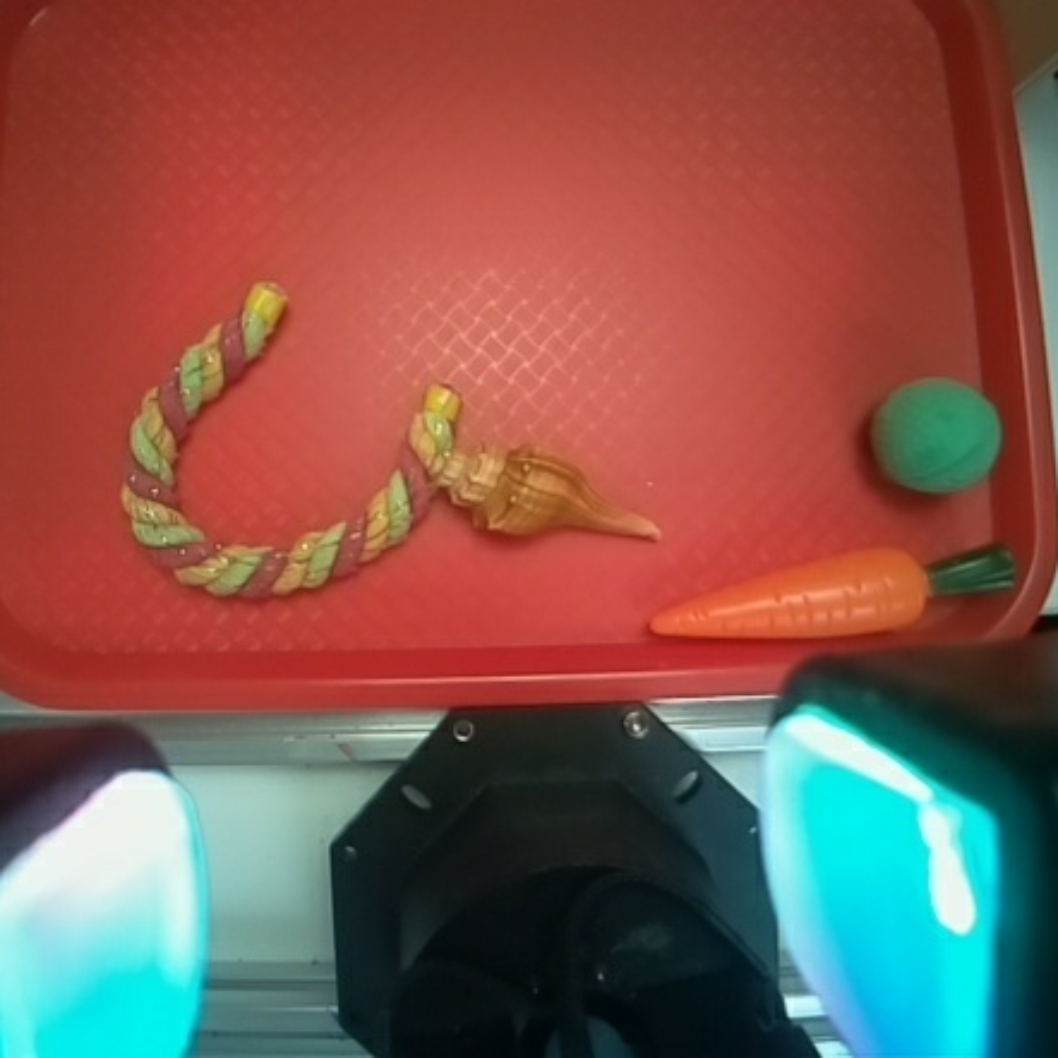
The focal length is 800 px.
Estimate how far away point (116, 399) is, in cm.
30.8
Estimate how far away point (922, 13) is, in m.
0.318
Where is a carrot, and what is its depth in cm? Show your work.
Location: (814, 598)
Edges: (654, 618), (1014, 573)
Span in pixels = sqrt((1014 - 654)**2 + (618 - 573)**2) = 363 px
Real span ~ 13.3 cm
Distance = focal length * real span / span in pixels = 800 * 13.3 / 363 = 29.3 cm
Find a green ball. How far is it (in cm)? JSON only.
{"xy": [934, 437], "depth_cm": 28.1}
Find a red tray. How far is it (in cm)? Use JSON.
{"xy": [481, 147], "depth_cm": 31.7}
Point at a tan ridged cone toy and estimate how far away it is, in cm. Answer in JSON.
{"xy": [538, 500], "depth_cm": 28.6}
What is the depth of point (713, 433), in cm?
30.5
